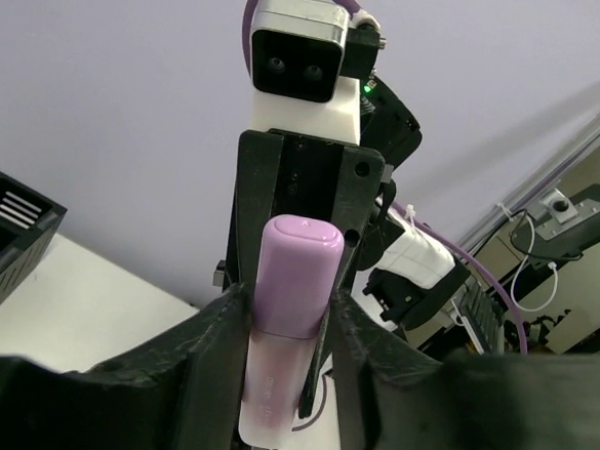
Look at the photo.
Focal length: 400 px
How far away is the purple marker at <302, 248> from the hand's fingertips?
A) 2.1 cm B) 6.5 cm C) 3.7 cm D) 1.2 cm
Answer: C
